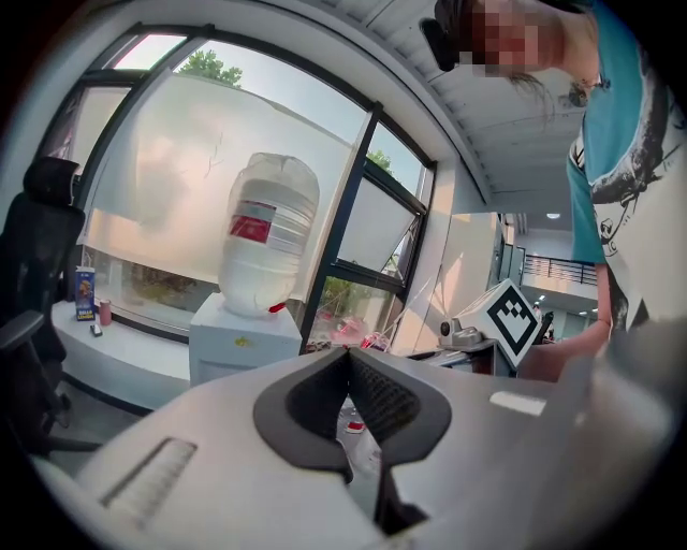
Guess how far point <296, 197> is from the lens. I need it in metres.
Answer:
0.404
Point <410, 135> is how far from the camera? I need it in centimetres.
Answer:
128.8
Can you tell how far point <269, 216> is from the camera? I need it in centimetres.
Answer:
37.0
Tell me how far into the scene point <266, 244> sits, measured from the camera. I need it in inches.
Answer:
14.9
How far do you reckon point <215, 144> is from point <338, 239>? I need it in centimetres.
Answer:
95.9
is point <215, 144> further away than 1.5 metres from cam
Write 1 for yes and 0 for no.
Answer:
0
